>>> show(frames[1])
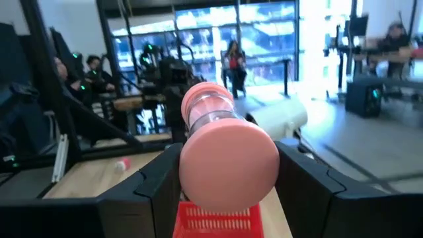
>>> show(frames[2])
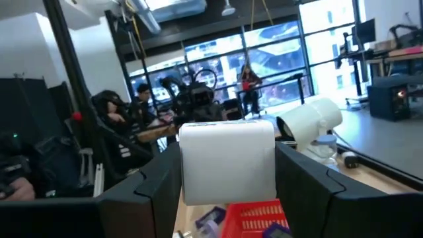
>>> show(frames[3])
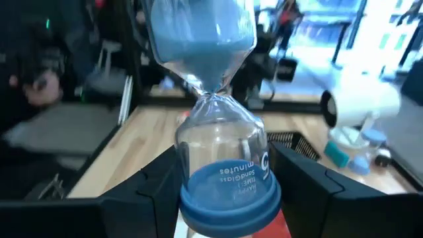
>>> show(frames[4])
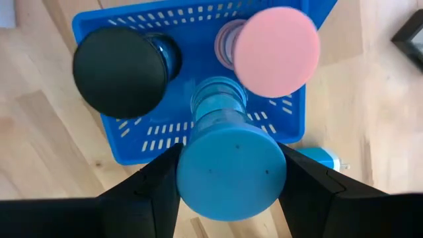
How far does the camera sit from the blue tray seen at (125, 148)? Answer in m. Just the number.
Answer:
0.17
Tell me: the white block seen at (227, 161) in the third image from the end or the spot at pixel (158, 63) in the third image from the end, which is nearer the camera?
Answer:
white block seen at (227, 161) in the third image from the end
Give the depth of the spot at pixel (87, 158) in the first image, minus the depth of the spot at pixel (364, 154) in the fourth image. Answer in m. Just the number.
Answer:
0.49
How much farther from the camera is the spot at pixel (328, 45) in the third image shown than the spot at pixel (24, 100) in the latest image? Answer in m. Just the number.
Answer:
3.83
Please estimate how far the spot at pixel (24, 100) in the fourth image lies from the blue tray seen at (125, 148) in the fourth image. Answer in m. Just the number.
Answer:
0.13
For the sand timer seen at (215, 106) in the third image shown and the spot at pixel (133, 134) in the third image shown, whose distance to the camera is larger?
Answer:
spot at pixel (133, 134) in the third image shown
